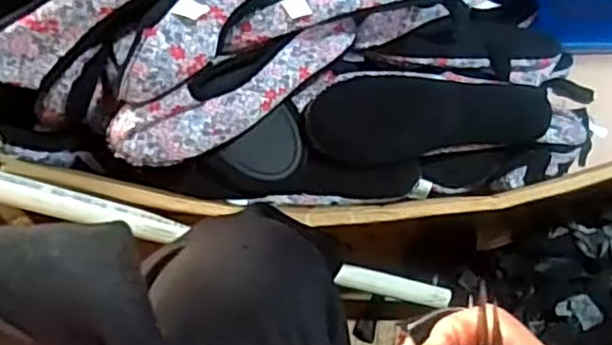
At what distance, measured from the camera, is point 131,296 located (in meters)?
0.33

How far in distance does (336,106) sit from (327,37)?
2.90 inches

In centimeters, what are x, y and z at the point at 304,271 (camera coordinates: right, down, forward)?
(0.1, 6.4, 46.5)

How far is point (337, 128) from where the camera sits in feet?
2.31

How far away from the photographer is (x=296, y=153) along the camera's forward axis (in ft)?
2.33

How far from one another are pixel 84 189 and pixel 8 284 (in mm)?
353

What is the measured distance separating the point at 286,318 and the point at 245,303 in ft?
0.09

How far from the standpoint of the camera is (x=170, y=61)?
62.6 centimetres

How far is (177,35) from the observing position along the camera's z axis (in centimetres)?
62.5

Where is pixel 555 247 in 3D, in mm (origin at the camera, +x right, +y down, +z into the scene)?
(293, 89, 779)

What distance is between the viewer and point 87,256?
0.34m

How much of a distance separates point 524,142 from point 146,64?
1.313 feet

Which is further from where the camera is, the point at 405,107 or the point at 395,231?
the point at 395,231

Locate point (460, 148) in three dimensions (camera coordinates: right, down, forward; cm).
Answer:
(16.7, -2.5, 72.1)

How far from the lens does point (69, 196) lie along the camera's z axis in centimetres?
63.4

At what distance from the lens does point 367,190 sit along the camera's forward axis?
0.71m

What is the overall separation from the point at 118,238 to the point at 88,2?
1.179ft

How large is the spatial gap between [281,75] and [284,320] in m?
0.31

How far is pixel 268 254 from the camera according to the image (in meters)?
0.44
